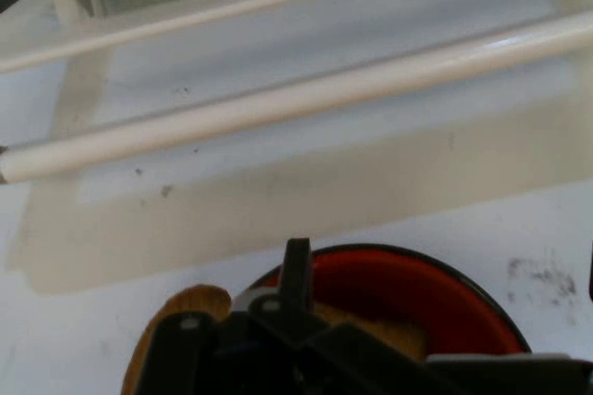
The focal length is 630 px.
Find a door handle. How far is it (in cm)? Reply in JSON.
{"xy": [343, 95], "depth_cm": 28.1}
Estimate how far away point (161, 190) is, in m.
0.419
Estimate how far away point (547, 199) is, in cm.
35.9
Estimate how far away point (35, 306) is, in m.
0.390
